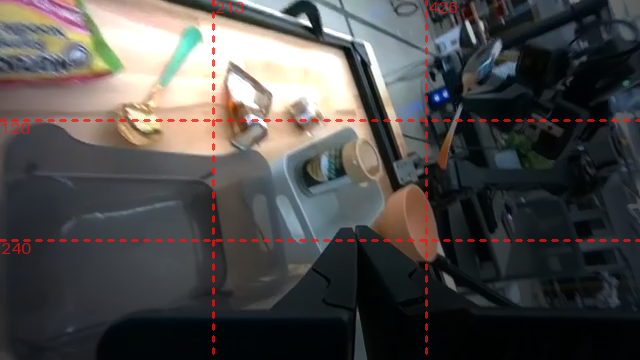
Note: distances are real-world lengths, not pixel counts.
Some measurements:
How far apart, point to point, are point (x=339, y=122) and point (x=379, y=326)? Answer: 577 millimeters
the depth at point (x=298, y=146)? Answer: 507 millimeters
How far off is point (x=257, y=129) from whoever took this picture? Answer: 390 millimeters
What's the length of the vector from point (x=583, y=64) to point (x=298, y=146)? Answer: 390 millimeters
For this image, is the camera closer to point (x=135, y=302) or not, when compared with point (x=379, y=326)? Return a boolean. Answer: false
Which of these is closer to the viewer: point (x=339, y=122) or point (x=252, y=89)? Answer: point (x=252, y=89)
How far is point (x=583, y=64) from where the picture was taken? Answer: 402 millimeters
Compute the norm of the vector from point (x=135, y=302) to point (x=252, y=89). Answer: 301 millimeters
